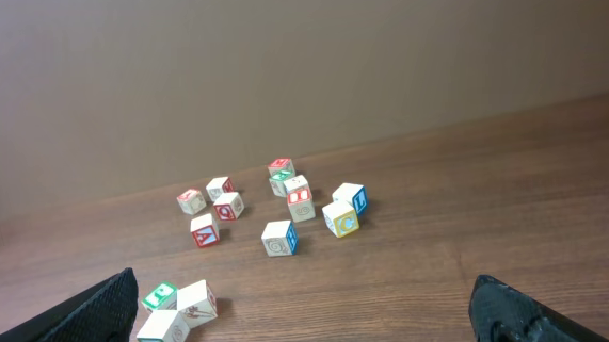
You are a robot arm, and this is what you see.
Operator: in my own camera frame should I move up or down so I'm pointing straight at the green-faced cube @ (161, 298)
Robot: down
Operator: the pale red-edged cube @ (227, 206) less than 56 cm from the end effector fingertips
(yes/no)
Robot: yes
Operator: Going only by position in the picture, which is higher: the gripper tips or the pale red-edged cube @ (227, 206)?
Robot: the pale red-edged cube @ (227, 206)
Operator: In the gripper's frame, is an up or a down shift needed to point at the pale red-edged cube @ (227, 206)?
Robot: down
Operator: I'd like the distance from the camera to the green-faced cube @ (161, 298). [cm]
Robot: 34.9
